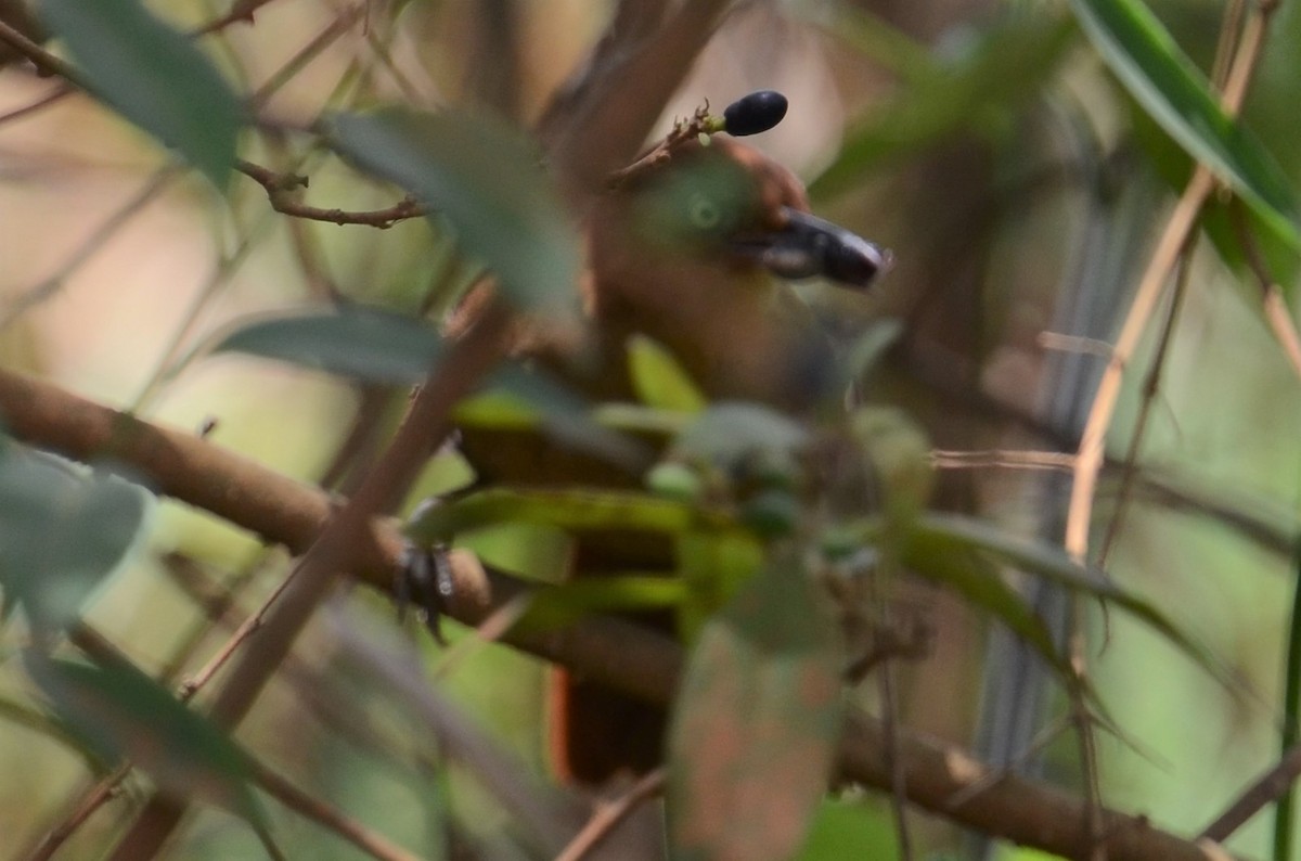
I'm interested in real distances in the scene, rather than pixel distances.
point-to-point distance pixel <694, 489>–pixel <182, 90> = 24.2 cm.
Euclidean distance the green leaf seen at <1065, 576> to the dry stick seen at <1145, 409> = 11.1 cm.
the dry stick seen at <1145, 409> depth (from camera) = 74.9 cm.
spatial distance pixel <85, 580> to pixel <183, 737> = 3.8 cm.
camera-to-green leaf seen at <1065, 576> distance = 65.7 cm.
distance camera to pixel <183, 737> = 48.4 cm.
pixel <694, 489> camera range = 67.2 cm.
